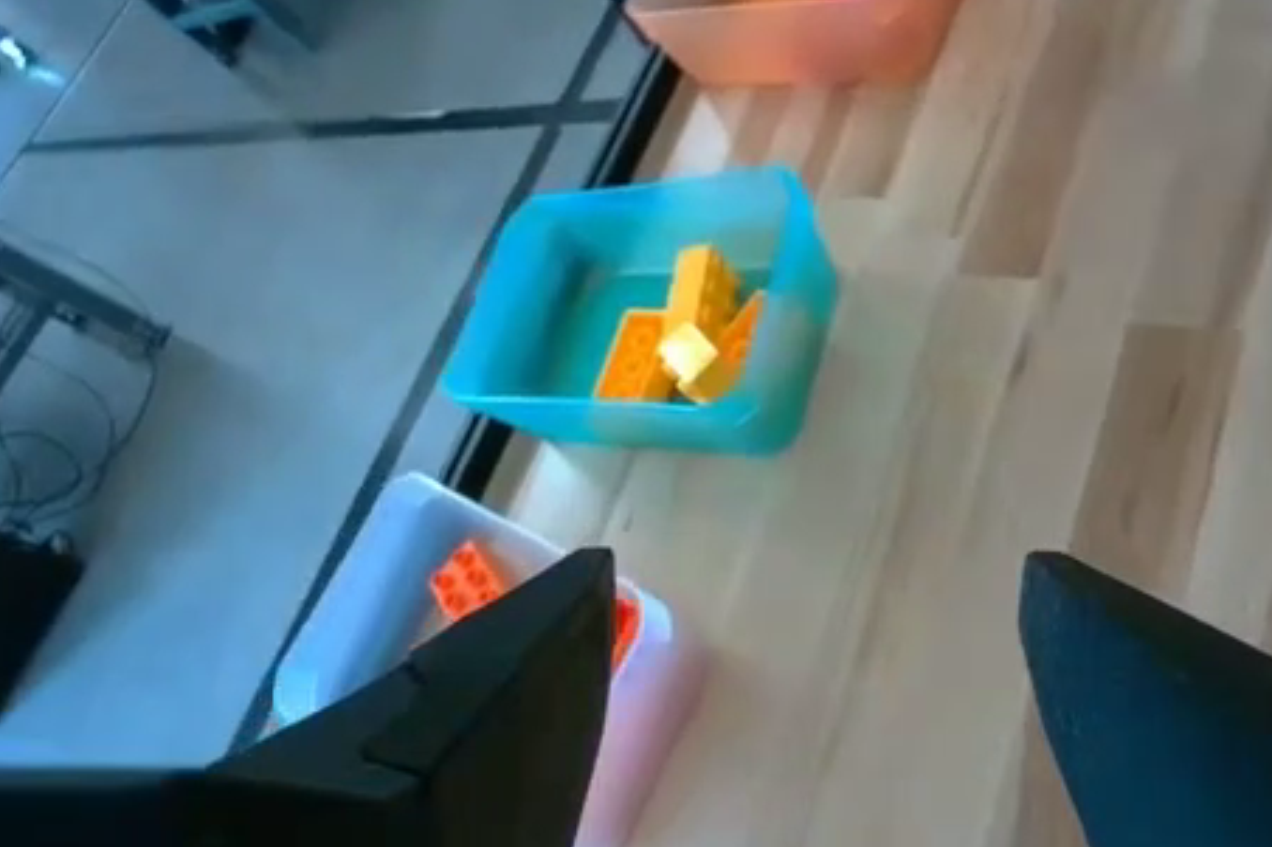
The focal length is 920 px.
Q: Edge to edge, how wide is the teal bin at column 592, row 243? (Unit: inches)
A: 5.3
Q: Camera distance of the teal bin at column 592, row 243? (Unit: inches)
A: 20.9
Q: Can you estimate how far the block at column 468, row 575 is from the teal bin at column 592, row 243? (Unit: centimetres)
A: 20.1
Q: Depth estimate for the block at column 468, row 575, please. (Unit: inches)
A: 18.4
